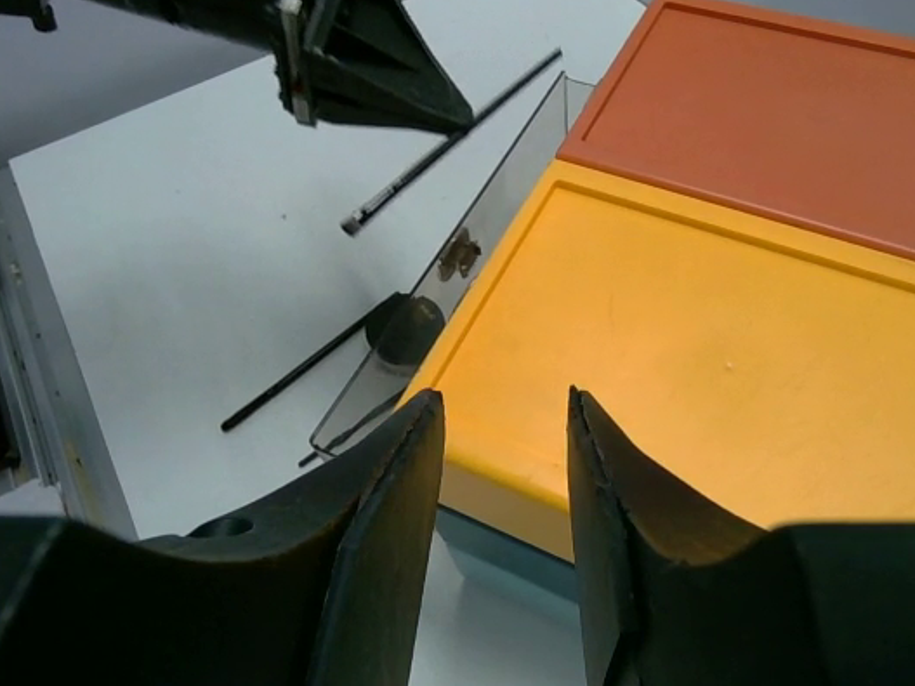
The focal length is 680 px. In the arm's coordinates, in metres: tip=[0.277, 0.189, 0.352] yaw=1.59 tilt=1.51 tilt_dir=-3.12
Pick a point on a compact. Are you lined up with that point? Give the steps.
Compact: at (403, 325)
Where the gripper would land if it went straight down: (536, 673)
Error right in the image ≈ -0.102 m
Error up in the image ≈ 0.235 m
Image right, in the arm's axes = (cos(yaw), sin(yaw)) = (cos(1.59), sin(1.59)) = (-0.019, 1.000)
Image up, in the arm's axes = (-sin(yaw), cos(yaw)) = (-1.000, -0.019)
Move = error right × image right + error up × image up = -0.102 × (-0.019, 1.000) + 0.235 × (-1.000, -0.019) = (-0.233, -0.106) m
Goal = tip + move = (0.277, 0.189) + (-0.233, -0.106) = (0.044, 0.083) m
Length of the move = √((-0.233)² + (-0.106)²) = 0.256 m
Lined up (within 0.02 m)? 0.256 ≥ 0.02, so no
